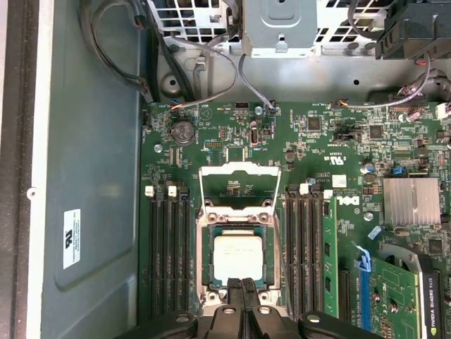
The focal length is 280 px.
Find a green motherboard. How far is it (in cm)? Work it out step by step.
Position in the image: (363, 187)
Opposite edges: (294, 316), (295, 102)
Size in the image = √((295 − 294)² + (316 − 102)²) = 214 px
Actual size ≈ 19.5 cm
Depth = focal length × actual size / size in the image = 280 × 19.5 / 214 = 25.5 cm
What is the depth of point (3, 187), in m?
0.110
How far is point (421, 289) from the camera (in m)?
0.183
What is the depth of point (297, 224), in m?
0.252
